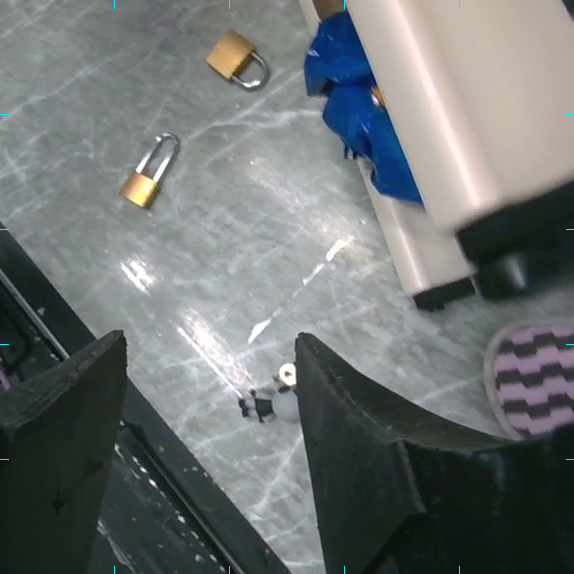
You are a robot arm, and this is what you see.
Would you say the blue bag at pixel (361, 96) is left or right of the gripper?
right

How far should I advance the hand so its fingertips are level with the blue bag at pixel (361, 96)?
17.7 cm

